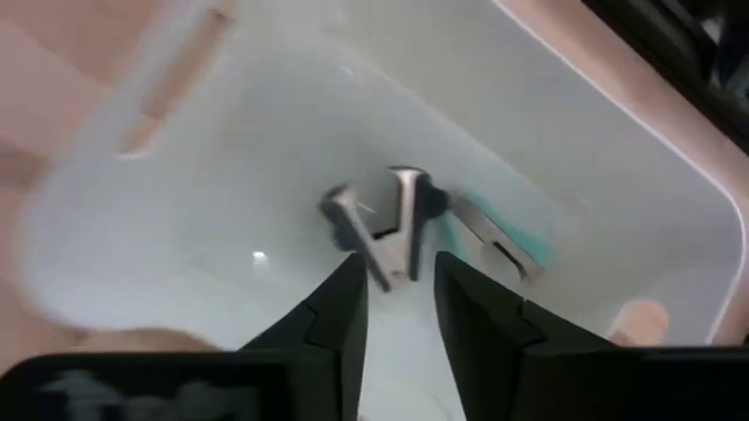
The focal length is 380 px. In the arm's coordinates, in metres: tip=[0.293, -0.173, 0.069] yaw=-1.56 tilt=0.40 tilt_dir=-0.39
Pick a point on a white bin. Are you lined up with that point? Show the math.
White bin: at (352, 87)
Where the gripper would land: (375, 252)
Offset right in the picture ≈ -0.008 m
Offset up in the picture ≈ 0.078 m
Picture right, in the arm's axes = (cos(yaw), sin(yaw)) = (cos(-1.56), sin(-1.56)) = (0.011, -1.000)
Picture up, in the arm's axes = (-sin(yaw), cos(yaw)) = (1.000, 0.011)
Move = offset right × picture right + offset up × picture up = -0.008 × (0.011, -1.000) + 0.078 × (1.000, 0.011) = (0.078, 0.009) m
Goal = tip + move = (0.293, -0.173) + (0.078, 0.009) = (0.371, -0.164) m
Distance to move = √(0.078² + 0.009²) = 0.079 m
Lined up (within 0.02 m)? 0.079 ≥ 0.02, so no
